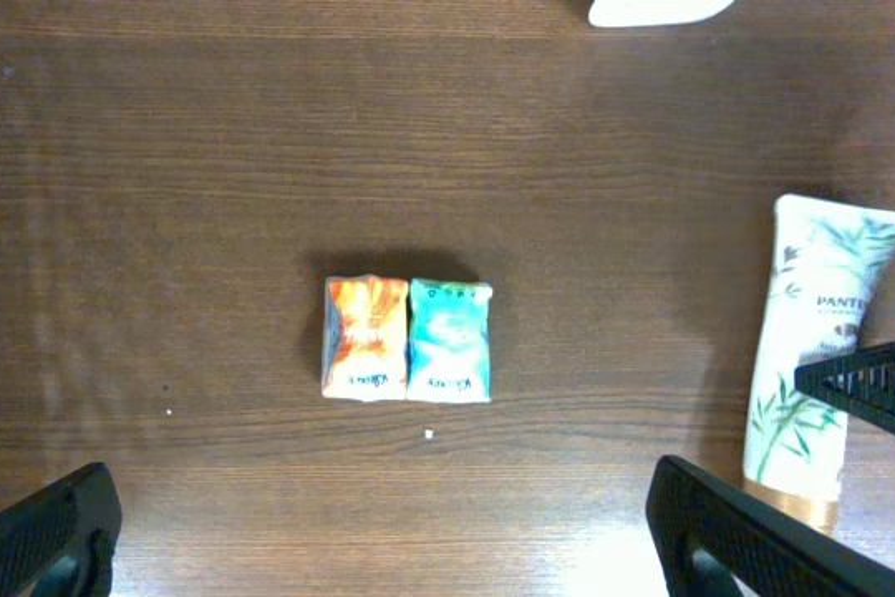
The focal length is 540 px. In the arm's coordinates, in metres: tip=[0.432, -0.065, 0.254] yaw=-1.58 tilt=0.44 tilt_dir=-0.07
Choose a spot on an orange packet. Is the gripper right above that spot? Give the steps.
Orange packet: at (365, 322)
Where the gripper would land: (375, 348)
Offset right in the image ≈ -0.005 m
Offset up in the image ≈ 0.016 m
Image right, in the arm's axes = (cos(yaw), sin(yaw)) = (cos(-1.58), sin(-1.58)) = (-0.009, -1.000)
Image up, in the arm's axes = (-sin(yaw), cos(yaw)) = (1.000, -0.009)
Move = offset right × image right + offset up × image up = -0.005 × (-0.009, -1.000) + 0.016 × (1.000, -0.009) = (0.016, 0.005) m
New position = tip + move = (0.432, -0.065) + (0.016, 0.005) = (0.448, -0.060) m
Length of the move = √(0.016² + 0.005²) = 0.017 m
Lined up (within 0.02 m)? 0.017 < 0.02, so yes
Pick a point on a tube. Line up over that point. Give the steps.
Tube: at (837, 242)
Where the gripper would land: (375, 348)
Offset right in the image ≈ 0.306 m
Offset up in the image ≈ 0.069 m
Image right, in the arm's axes = (cos(yaw), sin(yaw)) = (cos(-1.58), sin(-1.58)) = (-0.009, -1.000)
Image up, in the arm's axes = (-sin(yaw), cos(yaw)) = (1.000, -0.009)
Move = offset right × image right + offset up × image up = 0.306 × (-0.009, -1.000) + 0.069 × (1.000, -0.009) = (0.066, -0.307) m
New position = tip + move = (0.432, -0.065) + (0.066, -0.307) = (0.498, -0.372) m
Length of the move = √(0.066² + (-0.307)²) = 0.314 m
Lined up to begin with (within 0.02 m)? 0.314 ≥ 0.02, so no
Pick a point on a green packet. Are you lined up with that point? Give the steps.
Green packet: at (449, 304)
Where the gripper would land: (375, 348)
Offset right in the image ≈ 0.045 m
Offset up in the image ≈ 0.027 m
Image right, in the arm's axes = (cos(yaw), sin(yaw)) = (cos(-1.58), sin(-1.58)) = (-0.009, -1.000)
Image up, in the arm's axes = (-sin(yaw), cos(yaw)) = (1.000, -0.009)
Move = offset right × image right + offset up × image up = 0.045 × (-0.009, -1.000) + 0.027 × (1.000, -0.009) = (0.027, -0.045) m
New position = tip + move = (0.432, -0.065) + (0.027, -0.045) = (0.459, -0.110) m
Length of the move = √(0.027² + (-0.045)²) = 0.052 m
Lined up (within 0.02 m)? 0.052 ≥ 0.02, so no
